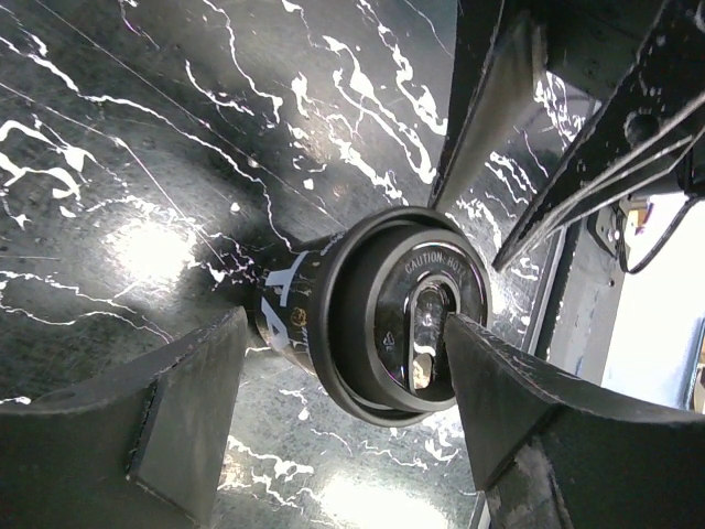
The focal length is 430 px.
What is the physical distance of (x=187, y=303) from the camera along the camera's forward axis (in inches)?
8.42

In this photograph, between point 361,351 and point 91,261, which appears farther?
point 91,261

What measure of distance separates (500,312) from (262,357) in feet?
0.730

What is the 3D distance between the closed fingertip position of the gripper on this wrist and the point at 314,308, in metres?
0.013

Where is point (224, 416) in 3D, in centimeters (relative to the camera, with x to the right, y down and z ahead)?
(-3.7, 4.2, 12.1)

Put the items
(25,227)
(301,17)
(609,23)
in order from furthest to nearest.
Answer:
(301,17), (25,227), (609,23)

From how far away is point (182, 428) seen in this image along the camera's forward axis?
92mm

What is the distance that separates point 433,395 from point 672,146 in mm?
120

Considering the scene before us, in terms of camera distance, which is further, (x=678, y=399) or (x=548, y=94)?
(x=678, y=399)

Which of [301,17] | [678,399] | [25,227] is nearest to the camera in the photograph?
[25,227]

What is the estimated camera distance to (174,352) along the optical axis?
0.101 meters

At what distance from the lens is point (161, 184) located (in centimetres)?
20.6

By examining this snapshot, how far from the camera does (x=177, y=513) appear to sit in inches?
3.55

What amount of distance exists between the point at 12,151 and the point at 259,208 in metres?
0.109

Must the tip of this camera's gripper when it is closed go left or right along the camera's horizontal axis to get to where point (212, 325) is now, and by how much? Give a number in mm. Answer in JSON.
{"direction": "left", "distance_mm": 39}

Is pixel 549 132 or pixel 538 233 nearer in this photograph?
pixel 538 233

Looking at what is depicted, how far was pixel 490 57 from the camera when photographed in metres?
0.141

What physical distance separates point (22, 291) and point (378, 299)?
147 millimetres

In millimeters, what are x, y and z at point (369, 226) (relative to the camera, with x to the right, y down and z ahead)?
(6, -15, 159)

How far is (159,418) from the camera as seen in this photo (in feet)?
0.264

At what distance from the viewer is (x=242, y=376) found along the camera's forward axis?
231 mm

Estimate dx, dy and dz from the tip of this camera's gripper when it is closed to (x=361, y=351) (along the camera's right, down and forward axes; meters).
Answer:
(0.005, 0.009, -0.003)

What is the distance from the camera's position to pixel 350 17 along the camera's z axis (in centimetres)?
27.4

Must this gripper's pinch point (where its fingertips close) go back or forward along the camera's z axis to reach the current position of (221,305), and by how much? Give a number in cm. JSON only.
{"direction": "forward", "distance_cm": 7.5}

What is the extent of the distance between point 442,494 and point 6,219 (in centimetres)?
32.4

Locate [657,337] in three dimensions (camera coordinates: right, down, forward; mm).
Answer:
(416, 95, 583)

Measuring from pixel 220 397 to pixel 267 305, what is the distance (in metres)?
0.092
